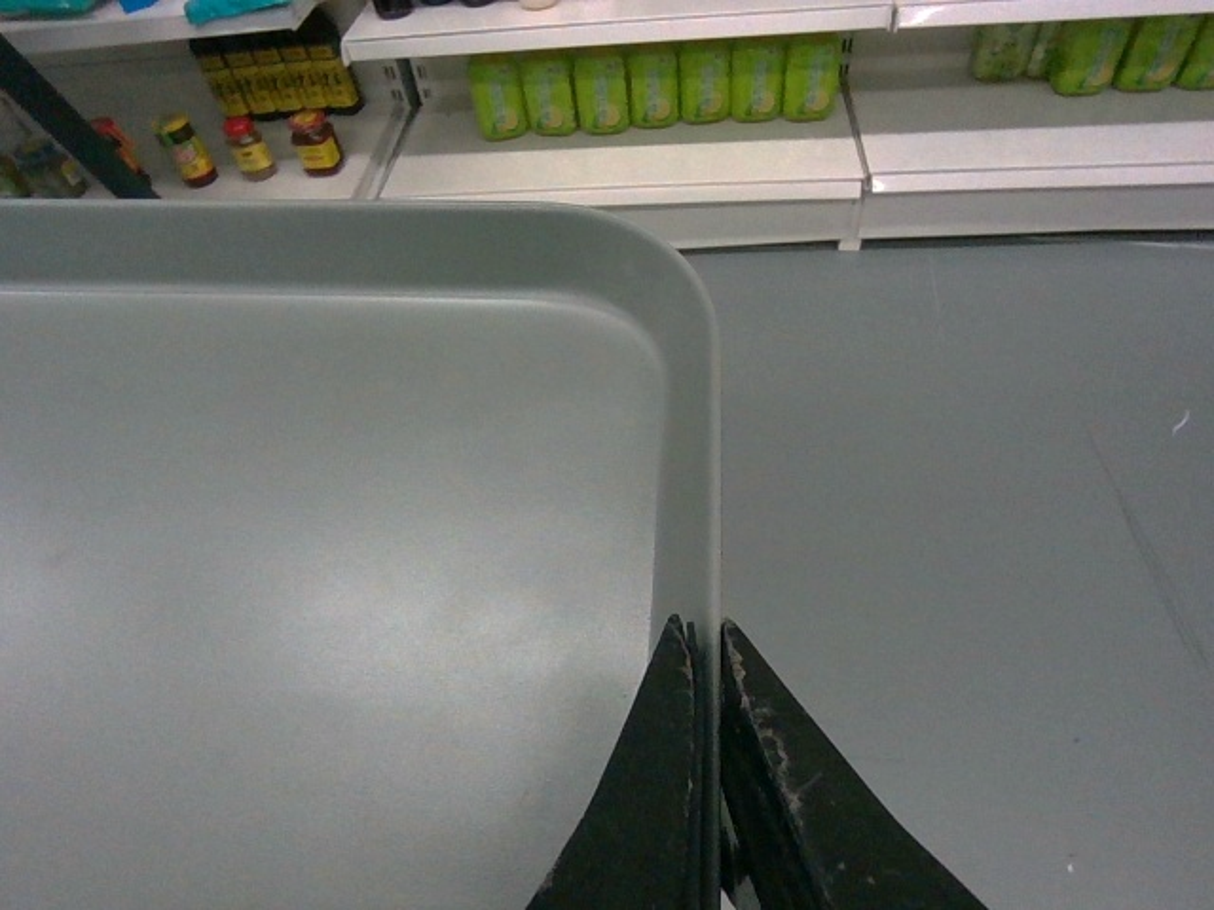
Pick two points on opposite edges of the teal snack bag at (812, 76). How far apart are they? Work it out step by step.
Actual span ≈ 9.8 cm
Endpoints: (786, 76), (839, 76)
Span in the image = 839 - 786 = 53 px
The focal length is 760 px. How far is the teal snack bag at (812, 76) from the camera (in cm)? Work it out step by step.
Distance from the camera = focal length · actual span / span in the image = 760 · 9.8 / 53 = 140.5 cm
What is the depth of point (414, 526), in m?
0.123
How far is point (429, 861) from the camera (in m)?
0.094
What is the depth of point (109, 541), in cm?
12.4
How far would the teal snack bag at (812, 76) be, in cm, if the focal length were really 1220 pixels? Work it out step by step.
Distance from the camera = focal length · actual span / span in the image = 1220 · 9.8 / 53 = 225.6 cm
